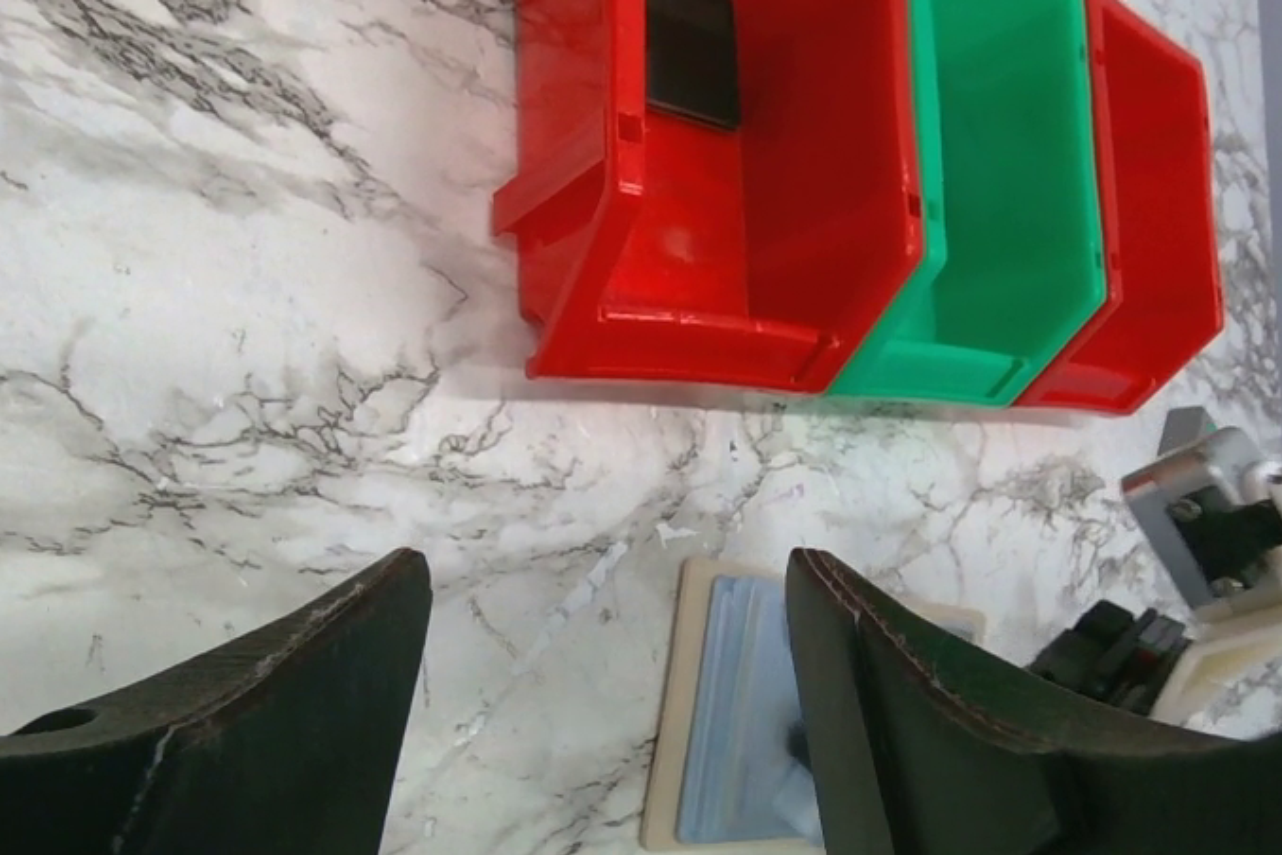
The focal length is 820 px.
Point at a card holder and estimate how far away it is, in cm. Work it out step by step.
Pixel: (732, 712)
Opposite edges: (720, 561), (732, 845)
Size in pixels = sqrt((732 - 720)^2 + (845 - 561)^2) = 284 px
True size: about 10.6 cm
Distance from the camera = focal length * true size / size in pixels = 820 * 10.6 / 284 = 30.6 cm
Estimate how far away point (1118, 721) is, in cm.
7.2
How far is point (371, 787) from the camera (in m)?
0.11
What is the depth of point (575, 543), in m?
0.28
